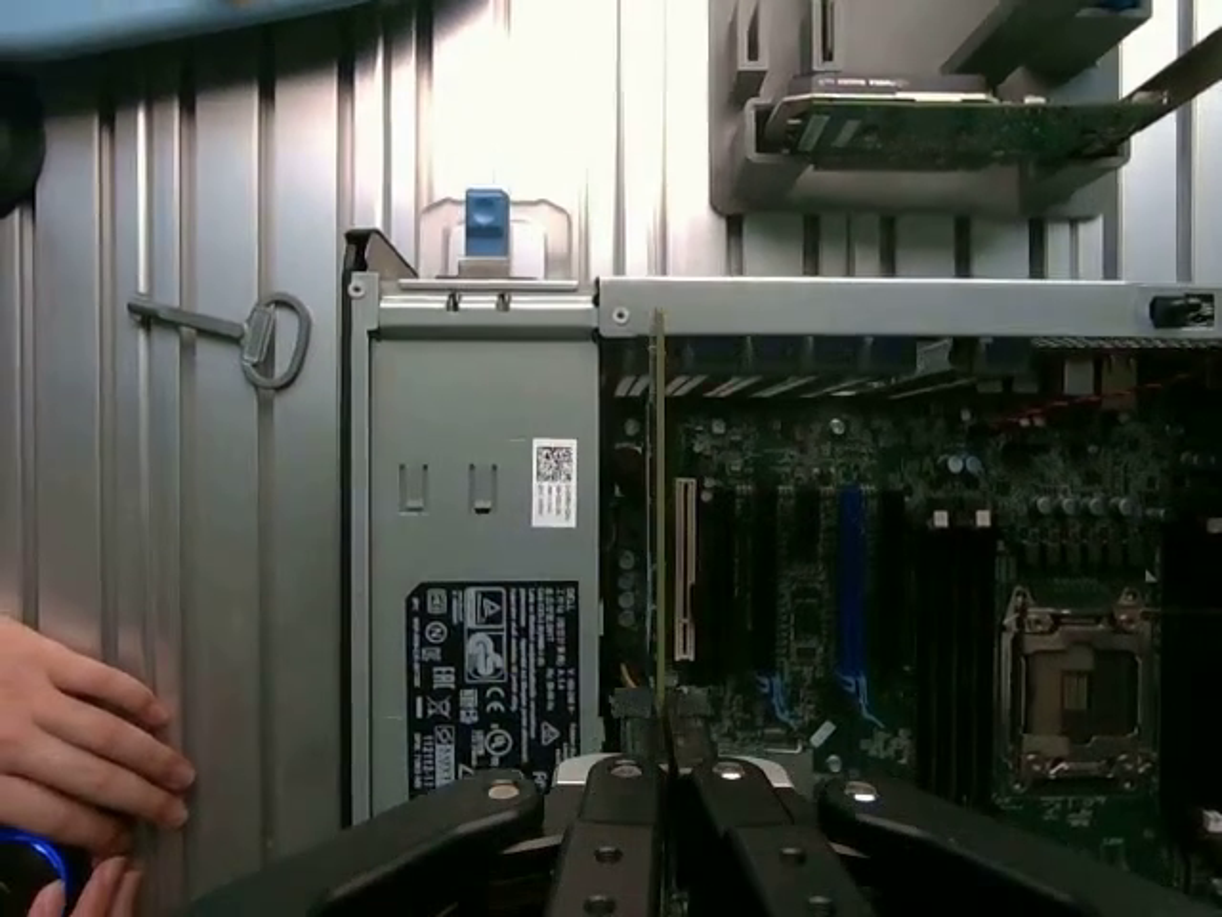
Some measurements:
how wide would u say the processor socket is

3.0 in

